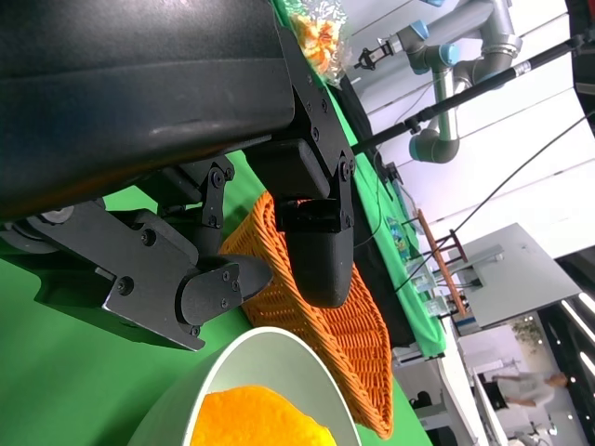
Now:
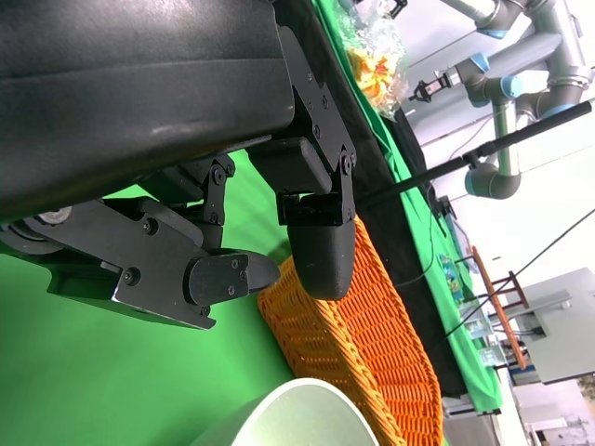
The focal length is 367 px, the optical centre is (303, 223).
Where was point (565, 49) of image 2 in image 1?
[497, 18]
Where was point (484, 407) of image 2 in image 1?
[430, 352]
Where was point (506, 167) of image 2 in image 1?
[446, 132]
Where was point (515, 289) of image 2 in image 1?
[455, 245]
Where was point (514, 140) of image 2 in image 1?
[451, 105]
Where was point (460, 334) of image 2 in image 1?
[408, 289]
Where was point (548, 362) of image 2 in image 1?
[486, 310]
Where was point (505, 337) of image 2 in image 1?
[448, 291]
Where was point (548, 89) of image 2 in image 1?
[482, 57]
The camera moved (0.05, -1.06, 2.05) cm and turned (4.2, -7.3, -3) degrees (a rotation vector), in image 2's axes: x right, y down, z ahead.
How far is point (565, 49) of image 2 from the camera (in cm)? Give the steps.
In image 1: (497, 18)
Lens distortion: small
Corrected for the turn = (497, 18) rotated by (-4.2, 7.3, 3) degrees = (563, 49)
Parallax in x = 563 - 565 = -2 px, too small to triangulate
Estimated depth ≈ 136.7 cm
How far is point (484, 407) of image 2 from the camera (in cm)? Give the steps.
In image 1: (430, 352)
Lens distortion: small
Corrected for the turn = (430, 352) rotated by (-4.2, 7.3, 3) degrees = (482, 400)
Parallax in y = 400 - 407 = -7 px, too small to triangulate
Estimated depth ≈ 92.7 cm
